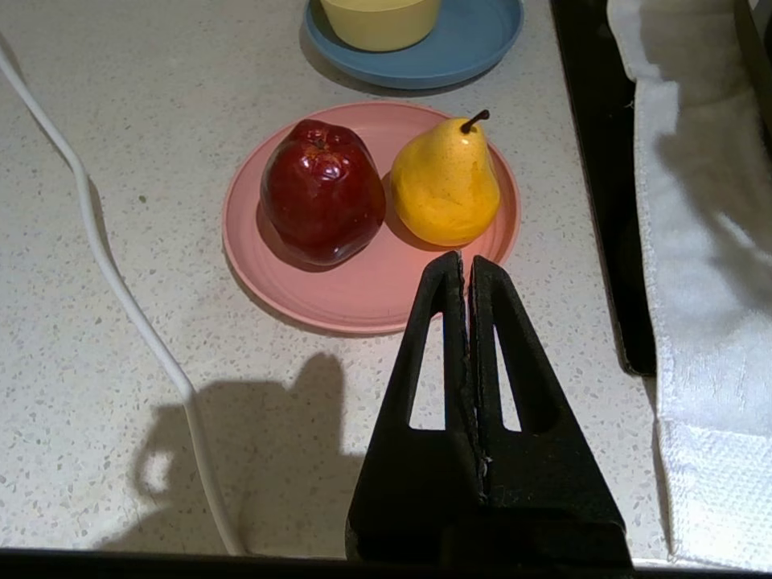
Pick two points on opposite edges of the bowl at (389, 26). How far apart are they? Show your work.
Actual size ≈ 9.1 cm
Opposite edges: (331, 26), (433, 26)
Size in pixels = 433 - 331 = 102 px
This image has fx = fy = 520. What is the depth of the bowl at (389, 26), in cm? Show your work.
Depth = focal length × actual size / size in pixels = 520 × 9.1 / 102 = 46.4 cm
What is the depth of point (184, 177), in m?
0.400
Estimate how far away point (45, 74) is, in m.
0.460
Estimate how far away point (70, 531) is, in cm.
27.4
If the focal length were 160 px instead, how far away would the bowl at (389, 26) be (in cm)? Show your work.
Depth = focal length × actual size / size in pixels = 160 × 9.1 / 102 = 14.3 cm
